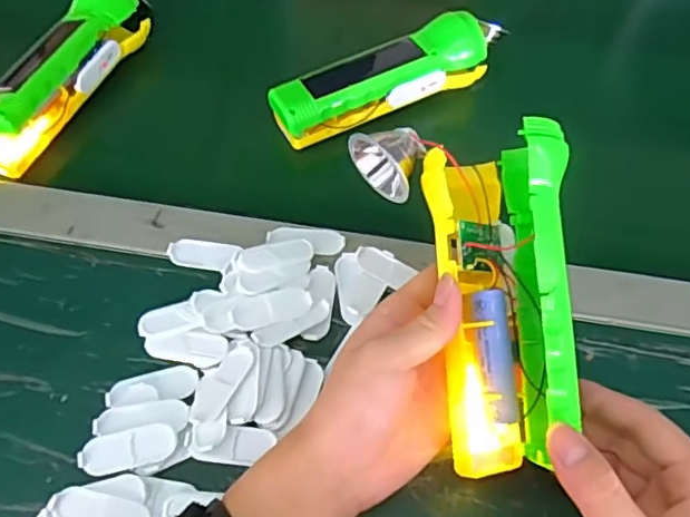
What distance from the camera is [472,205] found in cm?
32.5

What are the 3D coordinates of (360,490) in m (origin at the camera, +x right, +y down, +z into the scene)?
(0.007, 0.108, 0.296)

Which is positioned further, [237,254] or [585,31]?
[585,31]

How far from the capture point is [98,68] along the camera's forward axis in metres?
0.48

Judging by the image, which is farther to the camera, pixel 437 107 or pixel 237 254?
pixel 437 107

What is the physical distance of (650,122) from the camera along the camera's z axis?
1.02m

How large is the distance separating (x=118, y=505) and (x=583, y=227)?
1.00 m

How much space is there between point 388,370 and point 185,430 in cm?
13.0

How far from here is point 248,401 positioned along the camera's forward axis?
349 millimetres

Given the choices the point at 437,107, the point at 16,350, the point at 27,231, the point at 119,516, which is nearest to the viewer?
the point at 119,516

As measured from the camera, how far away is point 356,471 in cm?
29.1

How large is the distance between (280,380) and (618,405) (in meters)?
0.18

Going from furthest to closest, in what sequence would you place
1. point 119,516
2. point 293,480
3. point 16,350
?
point 16,350 → point 119,516 → point 293,480

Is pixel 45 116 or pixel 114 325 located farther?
pixel 45 116

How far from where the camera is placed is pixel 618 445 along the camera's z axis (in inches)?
12.13

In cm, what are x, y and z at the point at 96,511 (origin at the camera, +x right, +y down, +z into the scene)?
(-12.6, 12.8, 32.3)

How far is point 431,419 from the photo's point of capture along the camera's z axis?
31.5cm

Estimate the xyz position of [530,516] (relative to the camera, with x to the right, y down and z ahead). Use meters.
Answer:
(0.099, 0.137, 0.335)

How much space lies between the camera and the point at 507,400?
11.95 inches

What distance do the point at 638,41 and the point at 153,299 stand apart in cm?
87.0

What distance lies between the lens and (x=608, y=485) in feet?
0.84

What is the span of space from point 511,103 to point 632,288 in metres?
0.68

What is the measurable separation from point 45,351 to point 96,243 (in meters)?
0.08
